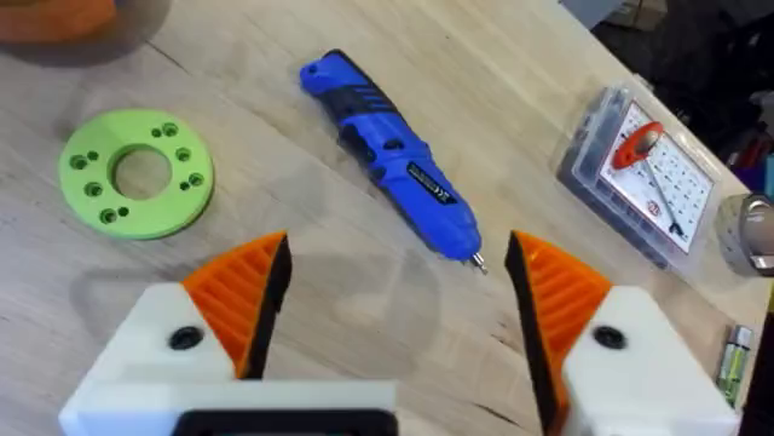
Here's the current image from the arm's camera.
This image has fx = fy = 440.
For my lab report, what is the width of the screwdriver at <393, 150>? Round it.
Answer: 5 centimetres
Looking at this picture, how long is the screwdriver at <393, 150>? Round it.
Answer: 23 centimetres
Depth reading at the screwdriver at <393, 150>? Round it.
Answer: 35 centimetres
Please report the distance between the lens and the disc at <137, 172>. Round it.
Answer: 31 centimetres
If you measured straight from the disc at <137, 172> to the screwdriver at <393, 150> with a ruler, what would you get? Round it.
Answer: 18 centimetres
